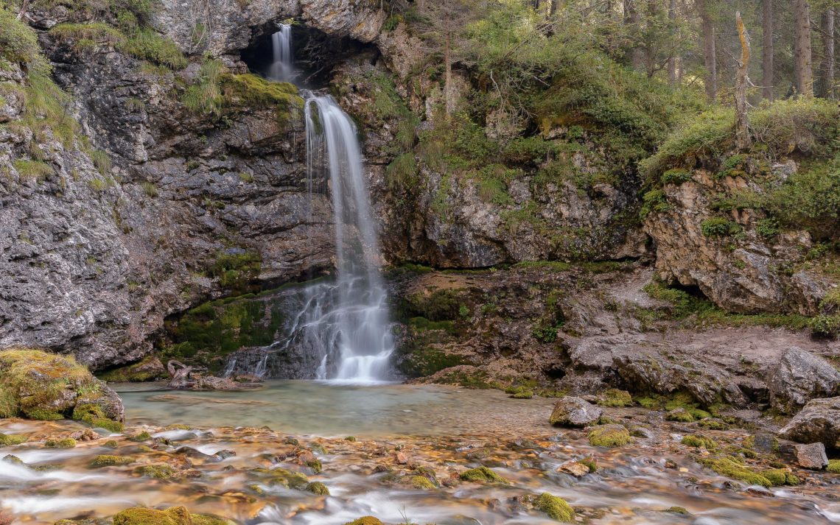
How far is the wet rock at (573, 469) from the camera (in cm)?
555.1
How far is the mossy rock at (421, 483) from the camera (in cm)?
488.3
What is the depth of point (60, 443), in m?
5.227
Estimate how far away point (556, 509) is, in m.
4.410
